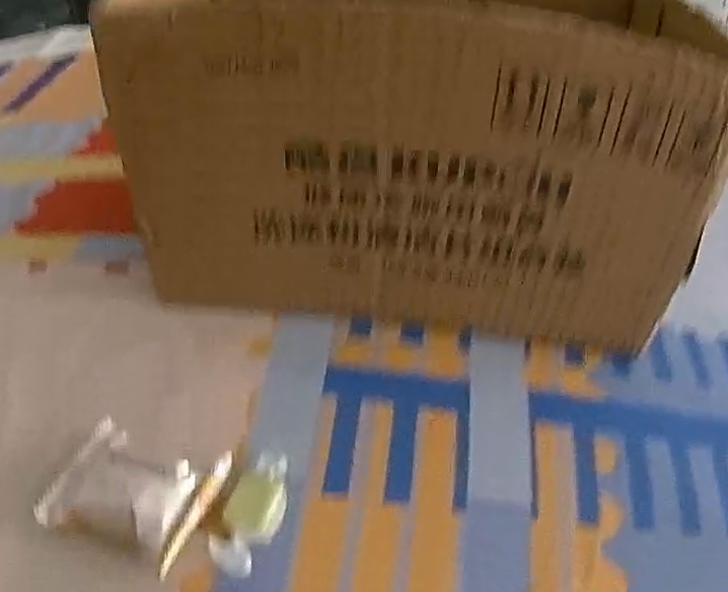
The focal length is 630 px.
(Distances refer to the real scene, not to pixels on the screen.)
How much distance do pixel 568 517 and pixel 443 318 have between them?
0.335ft

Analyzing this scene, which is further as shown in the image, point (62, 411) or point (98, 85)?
point (98, 85)

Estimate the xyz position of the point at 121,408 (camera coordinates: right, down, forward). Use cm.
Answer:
(-10.3, 4.6, 24.9)

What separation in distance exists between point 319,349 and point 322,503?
0.08 m

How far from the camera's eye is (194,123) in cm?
21.7

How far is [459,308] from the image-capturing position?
0.27 meters

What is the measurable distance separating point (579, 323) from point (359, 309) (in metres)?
0.10

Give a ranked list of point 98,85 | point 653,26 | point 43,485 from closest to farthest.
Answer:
point 43,485 < point 653,26 < point 98,85

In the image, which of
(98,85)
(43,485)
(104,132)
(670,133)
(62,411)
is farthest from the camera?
(98,85)

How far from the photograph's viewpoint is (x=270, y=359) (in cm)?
27.0

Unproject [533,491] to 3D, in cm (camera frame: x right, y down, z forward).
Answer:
(6.7, 7.3, 22.7)

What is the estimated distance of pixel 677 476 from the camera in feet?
0.77

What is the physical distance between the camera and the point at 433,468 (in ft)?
0.77

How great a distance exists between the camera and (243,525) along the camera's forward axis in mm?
203

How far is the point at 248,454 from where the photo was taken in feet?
0.77

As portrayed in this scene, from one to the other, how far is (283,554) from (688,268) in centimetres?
19.7

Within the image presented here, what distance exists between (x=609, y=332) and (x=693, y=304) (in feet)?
0.28

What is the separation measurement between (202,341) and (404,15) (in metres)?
0.17

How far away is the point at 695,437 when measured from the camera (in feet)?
0.82

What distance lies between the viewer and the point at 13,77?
55.1cm

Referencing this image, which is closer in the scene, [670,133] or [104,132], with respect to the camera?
[670,133]

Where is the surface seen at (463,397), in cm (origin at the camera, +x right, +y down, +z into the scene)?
(4.2, 4.2, 25.9)
